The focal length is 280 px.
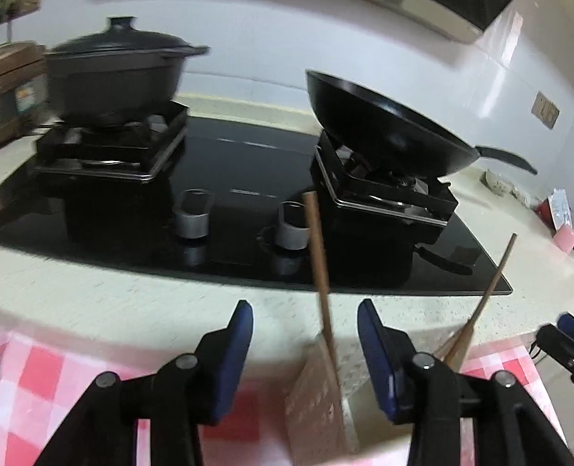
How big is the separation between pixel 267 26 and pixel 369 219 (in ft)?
1.651

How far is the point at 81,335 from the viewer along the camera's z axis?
0.173 m

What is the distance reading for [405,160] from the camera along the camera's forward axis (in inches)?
13.04

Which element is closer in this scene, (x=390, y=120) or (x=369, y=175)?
(x=390, y=120)

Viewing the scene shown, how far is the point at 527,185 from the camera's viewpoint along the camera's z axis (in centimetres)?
85.1

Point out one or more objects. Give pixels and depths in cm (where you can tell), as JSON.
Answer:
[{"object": "pale desk", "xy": [76, 303], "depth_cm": 19.0}, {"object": "lidded pot", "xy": [116, 72], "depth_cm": 25.3}, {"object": "slotted spatula", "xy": [320, 265]}, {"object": "red-and-white checked cloth", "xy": [44, 394]}, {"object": "black hob", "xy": [233, 193], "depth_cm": 36.0}]

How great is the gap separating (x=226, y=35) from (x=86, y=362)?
2.199 ft

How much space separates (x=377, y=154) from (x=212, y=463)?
398 millimetres

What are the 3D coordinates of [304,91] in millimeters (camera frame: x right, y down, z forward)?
(38, -347, 638)

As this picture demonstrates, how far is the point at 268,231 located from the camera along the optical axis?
1.033ft

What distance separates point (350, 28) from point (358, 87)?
204mm

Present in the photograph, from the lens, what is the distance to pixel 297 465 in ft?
0.623

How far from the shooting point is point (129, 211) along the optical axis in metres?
0.290

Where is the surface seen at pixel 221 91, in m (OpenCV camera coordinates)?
(-0.162, -0.343, 0.619)

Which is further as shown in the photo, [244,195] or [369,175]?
[369,175]

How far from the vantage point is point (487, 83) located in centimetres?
60.8

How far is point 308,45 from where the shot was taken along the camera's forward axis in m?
0.564

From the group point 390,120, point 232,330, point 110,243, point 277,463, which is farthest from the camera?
point 390,120
